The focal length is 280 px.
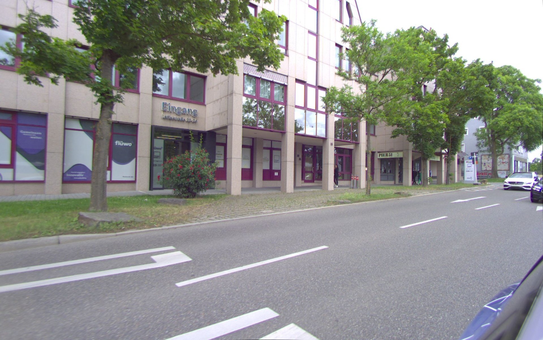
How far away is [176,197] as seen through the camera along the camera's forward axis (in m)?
11.9

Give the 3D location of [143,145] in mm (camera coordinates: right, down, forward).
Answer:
(-6524, -1071, 14778)

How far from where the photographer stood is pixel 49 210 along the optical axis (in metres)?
7.77

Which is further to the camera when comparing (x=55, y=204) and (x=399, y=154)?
(x=399, y=154)

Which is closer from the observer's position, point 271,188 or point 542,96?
point 271,188

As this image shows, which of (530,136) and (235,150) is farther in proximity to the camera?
(530,136)

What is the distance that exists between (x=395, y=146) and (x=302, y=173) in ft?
34.7

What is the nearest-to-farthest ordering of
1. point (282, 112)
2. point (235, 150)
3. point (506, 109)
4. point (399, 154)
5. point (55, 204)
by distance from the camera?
1. point (55, 204)
2. point (235, 150)
3. point (282, 112)
4. point (399, 154)
5. point (506, 109)

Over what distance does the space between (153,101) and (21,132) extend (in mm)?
5815

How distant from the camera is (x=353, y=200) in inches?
478

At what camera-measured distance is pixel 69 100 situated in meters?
13.0

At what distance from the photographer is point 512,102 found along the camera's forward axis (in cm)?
3382

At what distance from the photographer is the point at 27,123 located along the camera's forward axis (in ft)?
40.3

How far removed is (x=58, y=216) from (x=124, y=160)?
26.3 feet

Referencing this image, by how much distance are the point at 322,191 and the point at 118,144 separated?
1176cm

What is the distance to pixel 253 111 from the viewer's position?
15.4 m

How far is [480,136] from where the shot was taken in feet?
142

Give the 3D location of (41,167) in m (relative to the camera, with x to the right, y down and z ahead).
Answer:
(-10.11, 0.02, 12.55)

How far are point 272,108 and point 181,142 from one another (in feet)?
24.5

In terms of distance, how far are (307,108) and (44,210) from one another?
46.5 feet

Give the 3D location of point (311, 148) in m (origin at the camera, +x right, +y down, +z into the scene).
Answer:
(4.06, -1.66, 25.93)

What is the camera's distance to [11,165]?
39.1 feet

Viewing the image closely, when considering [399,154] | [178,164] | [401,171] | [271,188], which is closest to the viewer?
[178,164]
